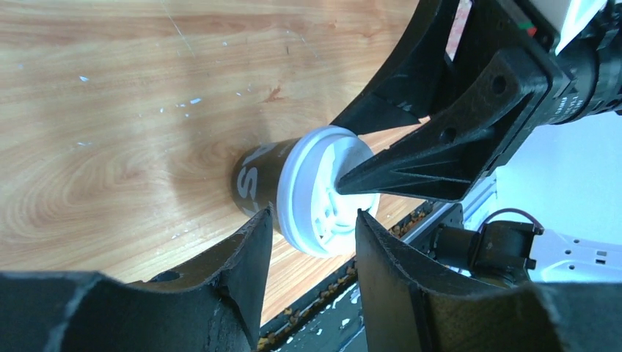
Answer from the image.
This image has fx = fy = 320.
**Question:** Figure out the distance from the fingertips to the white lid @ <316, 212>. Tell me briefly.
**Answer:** 3.8cm away.

